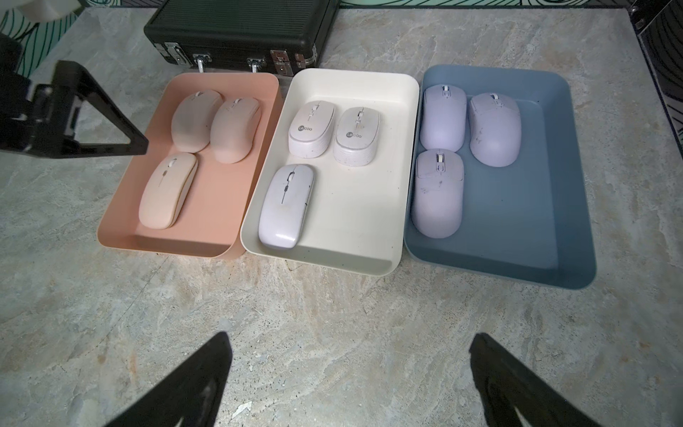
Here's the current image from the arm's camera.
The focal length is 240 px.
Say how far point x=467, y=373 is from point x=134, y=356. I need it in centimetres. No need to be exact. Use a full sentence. From point x=467, y=373 to point x=134, y=356 it is 38 cm.
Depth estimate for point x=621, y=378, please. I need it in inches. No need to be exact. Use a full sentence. Point x=621, y=378 appears at a camera distance of 9 in.
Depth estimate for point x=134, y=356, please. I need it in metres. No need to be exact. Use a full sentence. The z-distance from the camera to point x=134, y=356 is 0.28 m.
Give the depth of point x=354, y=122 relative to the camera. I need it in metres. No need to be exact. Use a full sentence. In this image, the depth of point x=354, y=122 is roughly 0.34 m.
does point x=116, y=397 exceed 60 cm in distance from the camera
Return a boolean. False
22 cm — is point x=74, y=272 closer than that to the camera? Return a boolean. False
